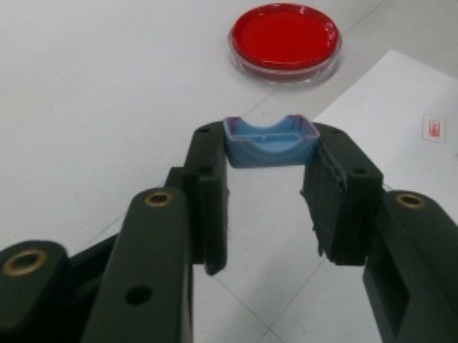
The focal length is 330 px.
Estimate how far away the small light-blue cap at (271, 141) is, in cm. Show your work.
True size ≈ 2.3 cm
Endpoints: (227, 143), (319, 139)
Apparent size = √((319 − 227)² + (143 − 139)²) = 92 px
Distance = focal length × true size ÷ apparent size = 330 × 2.3 ÷ 92 = 8.2 cm
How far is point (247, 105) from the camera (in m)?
0.215
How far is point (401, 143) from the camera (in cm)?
19.4
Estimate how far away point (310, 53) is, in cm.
22.5
